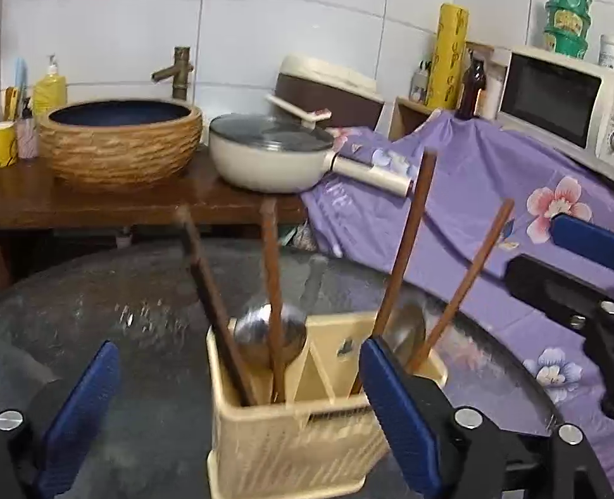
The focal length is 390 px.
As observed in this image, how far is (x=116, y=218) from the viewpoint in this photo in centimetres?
67.5

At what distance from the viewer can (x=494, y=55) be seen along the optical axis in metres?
1.02

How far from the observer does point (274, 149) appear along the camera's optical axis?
0.75m

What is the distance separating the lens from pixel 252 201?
791 millimetres

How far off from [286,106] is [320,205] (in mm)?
233

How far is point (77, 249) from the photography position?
0.96m

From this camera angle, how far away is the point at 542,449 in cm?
7.5

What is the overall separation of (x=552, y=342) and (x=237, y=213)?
0.69m

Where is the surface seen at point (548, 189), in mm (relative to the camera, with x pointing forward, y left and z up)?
(763, -563, 128)

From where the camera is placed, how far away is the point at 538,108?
0.86 m

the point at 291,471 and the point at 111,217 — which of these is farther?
the point at 111,217

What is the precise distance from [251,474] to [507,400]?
354 mm

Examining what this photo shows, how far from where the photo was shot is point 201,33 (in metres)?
0.96

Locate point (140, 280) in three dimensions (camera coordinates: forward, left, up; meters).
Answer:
(0.503, 0.229, -0.045)

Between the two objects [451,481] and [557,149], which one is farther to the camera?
[557,149]

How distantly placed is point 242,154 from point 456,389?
57.6 cm

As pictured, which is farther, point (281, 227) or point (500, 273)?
point (281, 227)

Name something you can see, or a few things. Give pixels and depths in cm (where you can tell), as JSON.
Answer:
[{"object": "steel spoon", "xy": [293, 332], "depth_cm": 24.3}, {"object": "round dark glass worktop", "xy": [140, 319]}, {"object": "lidded white pan", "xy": [273, 154], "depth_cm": 74.8}]
